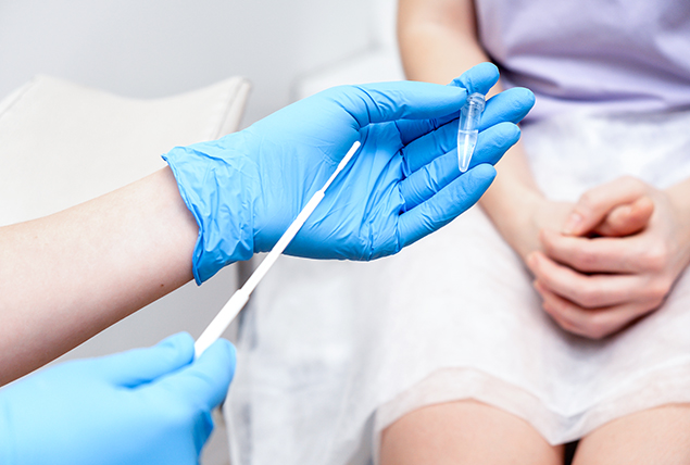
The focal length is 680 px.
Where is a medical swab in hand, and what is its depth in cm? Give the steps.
Position in the image: (264, 264)
Endpoints: (195, 355), (358, 140)
Apparent size = √((358 - 195)² + (355 - 140)²) = 270 px
True size ≈ 11.8 cm
Depth = focal length × true size / apparent size = 680 × 11.8 / 270 = 29.7 cm
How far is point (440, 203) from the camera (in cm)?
37.9
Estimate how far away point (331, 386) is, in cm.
47.9
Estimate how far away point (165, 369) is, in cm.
28.7
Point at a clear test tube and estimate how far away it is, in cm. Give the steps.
Position in the image: (468, 129)
Endpoints: (461, 172), (475, 92)
Apparent size = √((475 - 461)² + (172 - 92)²) = 81 px
True size ≈ 4.5 cm
Depth = focal length × true size / apparent size = 680 × 4.5 / 81 = 37.8 cm
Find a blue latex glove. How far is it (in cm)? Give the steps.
Position in the image: (366, 190)
Endpoints: (190, 210), (529, 109)
Apparent size = √((529 - 190)² + (210 - 109)²) = 354 px
True size ≈ 19.9 cm
Depth = focal length × true size / apparent size = 680 × 19.9 / 354 = 38.2 cm
